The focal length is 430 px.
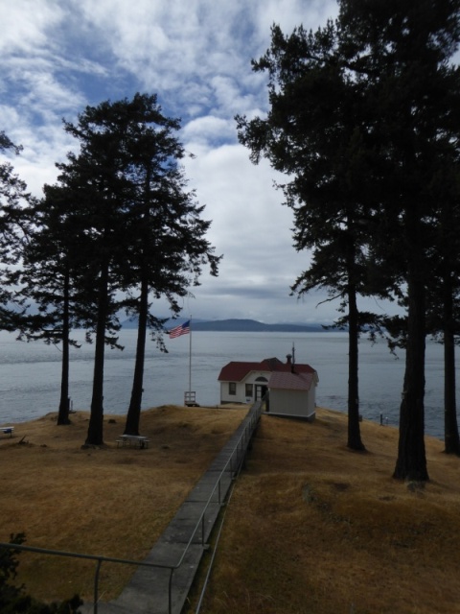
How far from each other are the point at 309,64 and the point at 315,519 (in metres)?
13.5

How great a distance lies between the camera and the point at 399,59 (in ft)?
42.3

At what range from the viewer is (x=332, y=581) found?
26.9 feet

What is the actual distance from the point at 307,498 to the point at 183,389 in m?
69.4

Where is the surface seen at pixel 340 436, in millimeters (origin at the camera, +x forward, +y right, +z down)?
(25906, 6709, 7871)

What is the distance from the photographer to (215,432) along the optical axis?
23.2m

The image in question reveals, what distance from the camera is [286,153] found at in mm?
13555

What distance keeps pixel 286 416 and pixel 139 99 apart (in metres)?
22.1

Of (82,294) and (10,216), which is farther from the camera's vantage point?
(82,294)

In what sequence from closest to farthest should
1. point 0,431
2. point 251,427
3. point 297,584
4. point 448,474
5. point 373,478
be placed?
point 297,584, point 373,478, point 448,474, point 251,427, point 0,431

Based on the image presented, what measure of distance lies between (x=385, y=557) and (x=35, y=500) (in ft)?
28.9

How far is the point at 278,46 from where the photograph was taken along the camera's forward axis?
44.6ft

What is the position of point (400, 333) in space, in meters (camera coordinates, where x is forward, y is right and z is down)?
(23.67, 9.42, 1.46)

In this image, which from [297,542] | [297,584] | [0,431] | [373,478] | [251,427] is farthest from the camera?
[0,431]

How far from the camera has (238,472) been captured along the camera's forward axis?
1456 centimetres

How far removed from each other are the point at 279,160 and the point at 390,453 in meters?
16.9

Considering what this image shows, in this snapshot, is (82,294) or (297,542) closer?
(297,542)

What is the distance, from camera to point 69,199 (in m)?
18.6

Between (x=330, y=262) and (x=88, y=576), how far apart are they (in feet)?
52.6

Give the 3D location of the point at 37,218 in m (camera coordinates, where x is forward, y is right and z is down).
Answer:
(17.36, -7.80, -3.60)

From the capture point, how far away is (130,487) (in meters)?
12.4

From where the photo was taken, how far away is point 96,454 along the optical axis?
710 inches

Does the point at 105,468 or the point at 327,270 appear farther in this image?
the point at 327,270
